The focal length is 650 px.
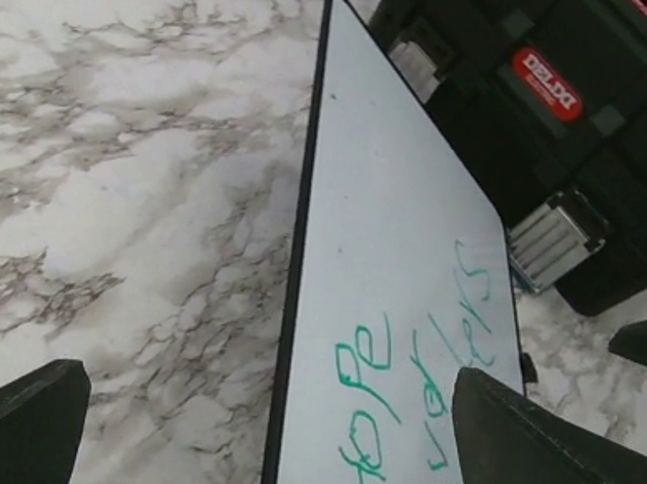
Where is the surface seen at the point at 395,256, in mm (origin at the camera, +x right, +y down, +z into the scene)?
(45, 10, 416)

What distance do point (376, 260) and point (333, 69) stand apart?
0.135 meters

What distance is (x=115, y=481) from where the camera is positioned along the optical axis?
38.5cm

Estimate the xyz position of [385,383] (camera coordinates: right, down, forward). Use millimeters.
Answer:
(33, 77, 349)

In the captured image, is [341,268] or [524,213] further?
[524,213]

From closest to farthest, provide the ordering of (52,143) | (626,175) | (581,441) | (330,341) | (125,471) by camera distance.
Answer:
(581,441) < (330,341) < (125,471) < (52,143) < (626,175)

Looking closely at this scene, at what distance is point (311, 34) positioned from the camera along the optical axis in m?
0.746

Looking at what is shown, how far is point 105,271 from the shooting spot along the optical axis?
1.523 ft

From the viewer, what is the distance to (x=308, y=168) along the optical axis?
0.366 m

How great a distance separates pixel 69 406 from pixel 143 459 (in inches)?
11.58

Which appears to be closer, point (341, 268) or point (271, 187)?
point (341, 268)

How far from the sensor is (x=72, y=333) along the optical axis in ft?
1.399

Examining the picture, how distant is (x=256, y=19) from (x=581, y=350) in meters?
0.480

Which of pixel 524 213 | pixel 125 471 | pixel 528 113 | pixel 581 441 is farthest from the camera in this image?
pixel 524 213

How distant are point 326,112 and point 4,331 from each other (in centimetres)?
24.9

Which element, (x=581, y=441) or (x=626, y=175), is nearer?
(x=581, y=441)

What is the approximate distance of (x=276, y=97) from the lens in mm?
658

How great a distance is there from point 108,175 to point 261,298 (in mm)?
155

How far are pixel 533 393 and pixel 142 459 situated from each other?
1.174ft

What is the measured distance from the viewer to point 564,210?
623mm

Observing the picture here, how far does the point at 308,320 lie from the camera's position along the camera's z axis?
0.309m

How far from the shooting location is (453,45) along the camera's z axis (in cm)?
64.9

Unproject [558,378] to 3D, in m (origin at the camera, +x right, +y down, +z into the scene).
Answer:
(0.220, 0.129, 0.613)
